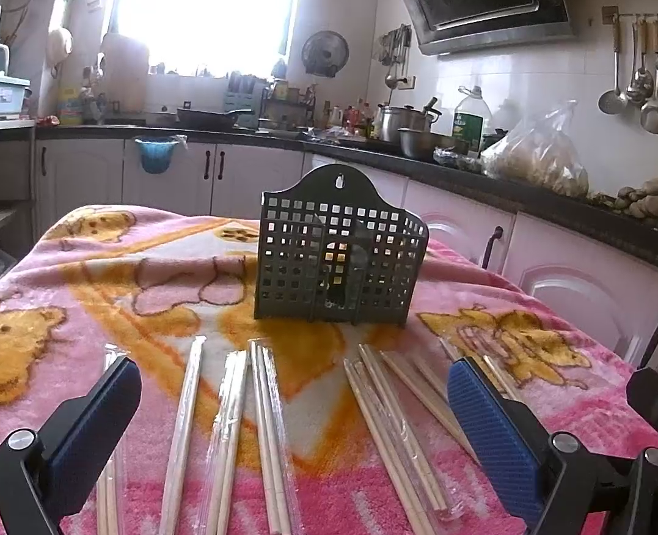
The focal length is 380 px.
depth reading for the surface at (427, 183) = 92.4 cm
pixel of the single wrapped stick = (182, 439)
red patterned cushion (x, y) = red patterned cushion not found
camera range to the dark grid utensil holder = 39.7 cm
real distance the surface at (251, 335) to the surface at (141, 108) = 196.0 cm
